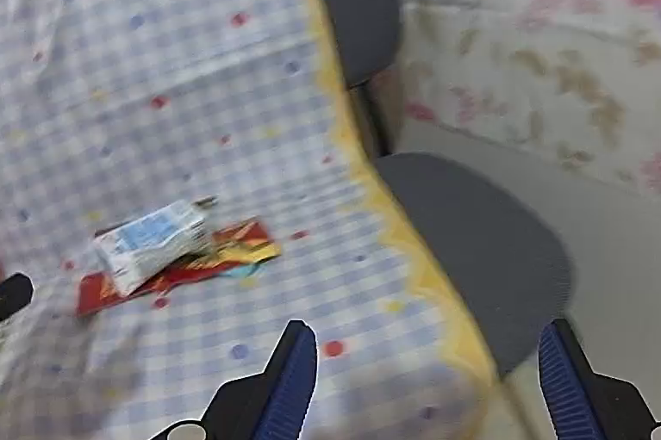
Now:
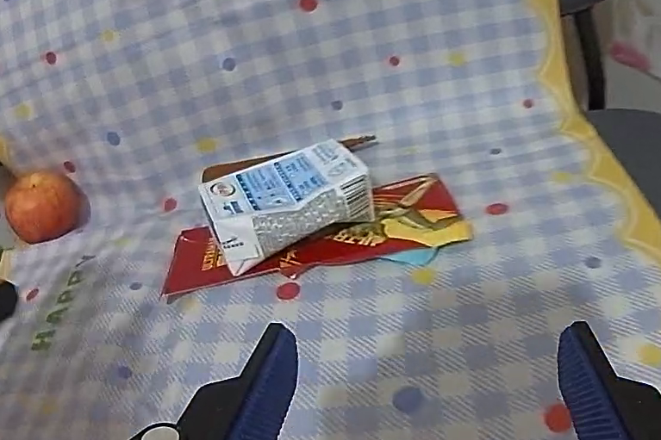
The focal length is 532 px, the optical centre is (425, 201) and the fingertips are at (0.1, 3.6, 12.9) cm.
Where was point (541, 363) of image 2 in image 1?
[324, 323]
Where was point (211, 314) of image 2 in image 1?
[111, 325]
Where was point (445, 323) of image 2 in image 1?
[262, 309]
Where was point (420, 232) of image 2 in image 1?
[243, 254]
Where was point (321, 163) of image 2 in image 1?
[176, 215]
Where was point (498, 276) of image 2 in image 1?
[297, 275]
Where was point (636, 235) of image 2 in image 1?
[392, 237]
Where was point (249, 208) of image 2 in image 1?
[130, 249]
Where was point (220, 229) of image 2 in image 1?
[112, 263]
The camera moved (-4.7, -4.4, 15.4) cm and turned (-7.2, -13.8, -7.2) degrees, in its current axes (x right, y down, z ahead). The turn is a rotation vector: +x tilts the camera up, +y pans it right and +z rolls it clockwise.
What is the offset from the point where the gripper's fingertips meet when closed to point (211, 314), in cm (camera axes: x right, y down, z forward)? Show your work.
In image 1: (111, 325)
Lens distortion: too large to triangulate
Depth by eye ≈ 29.6 cm
Right of the camera ≈ -12.8 cm
Down from the camera ≈ 6.8 cm
From the fingertips = (right, down, depth) − fingertips = (-12.8, 6.8, 29.6) − (0.1, 3.6, 12.9) = (-12.9, 3.2, 16.7) cm
Would closing now pinch that exact spot? no
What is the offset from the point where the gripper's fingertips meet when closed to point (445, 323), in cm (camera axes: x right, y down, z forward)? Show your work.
In image 1: (262, 309)
Lens distortion: small
Without the rotation = (262, 309) rotated by (7.2, 13.8, 7.2) degrees = (389, 225)
Shift in y = 225 − 323 = -98 px
Pixels from centre = 225 − 201 = 24 px
Depth = (focal length × move down − pixels from centre × move ahead) ÷ shift = (532 × (-4.4) − 24 × 15.4) ÷ (-98) = (-2340.8 − 369.6) ÷ (-98) = -2710.4 ÷ (-98) = 27.7 cm
Right of the camera ≈ 1.1 cm
Down from the camera ≈ 6.5 cm
From the fingertips = (right, down, depth) − fingertips = (1.1, 6.5, 27.7) − (0.1, 3.6, 12.9) = (1.0, 2.9, 14.8) cm
Would closing now pinch that exact spot? no
